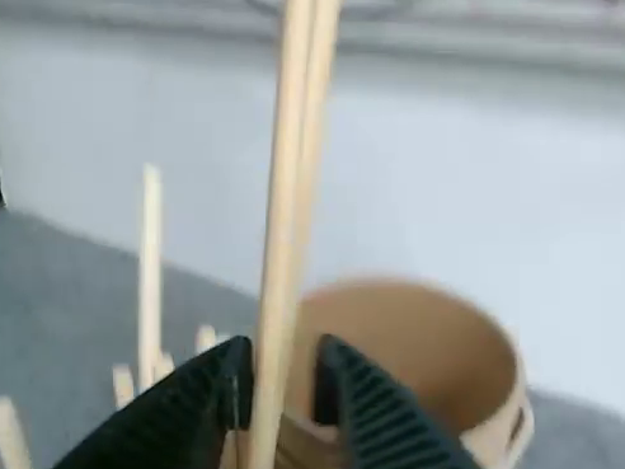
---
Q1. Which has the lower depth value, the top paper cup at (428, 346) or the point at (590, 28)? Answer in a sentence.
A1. Measured from the camera, the closer of the top paper cup at (428, 346) and the point at (590, 28) is the top paper cup at (428, 346).

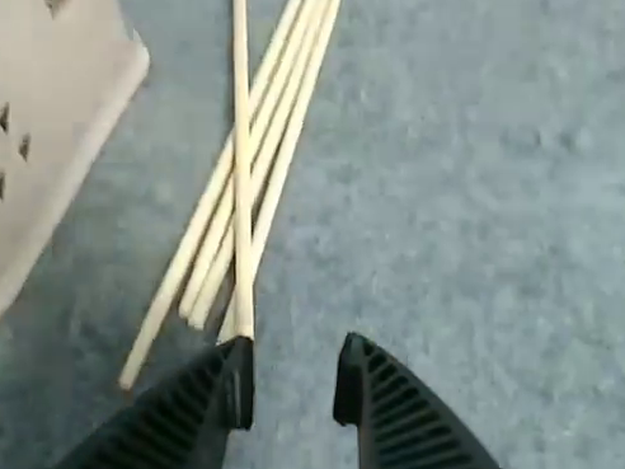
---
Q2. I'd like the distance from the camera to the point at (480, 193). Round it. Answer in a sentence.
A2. The estimated depth of the point at (480, 193) from the camera is 22 cm.

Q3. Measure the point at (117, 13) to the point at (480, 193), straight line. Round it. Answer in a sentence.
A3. Going straight from the point at (117, 13) to the point at (480, 193) covers 15 cm.

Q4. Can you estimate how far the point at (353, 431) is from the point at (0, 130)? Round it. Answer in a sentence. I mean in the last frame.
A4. The distance separating the point at (0, 130) and the point at (353, 431) is roughly 14 cm.

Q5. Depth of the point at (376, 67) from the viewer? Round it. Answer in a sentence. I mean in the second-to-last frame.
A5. The point at (376, 67) lies at roughly 38 cm from the camera.

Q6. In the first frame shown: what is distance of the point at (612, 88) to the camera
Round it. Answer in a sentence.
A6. The camera is separated from the point at (612, 88) by 32 cm.

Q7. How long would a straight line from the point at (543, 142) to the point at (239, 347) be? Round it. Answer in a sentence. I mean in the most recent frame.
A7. The segment joining the point at (543, 142) and the point at (239, 347) has a length of 17 cm.

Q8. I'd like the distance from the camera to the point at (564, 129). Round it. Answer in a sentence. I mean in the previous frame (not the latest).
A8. The estimated depth of the point at (564, 129) from the camera is 34 cm.

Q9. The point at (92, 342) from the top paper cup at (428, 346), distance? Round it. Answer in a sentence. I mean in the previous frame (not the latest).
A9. distance from the point at (92, 342) to the top paper cup at (428, 346) is roughly 33 cm

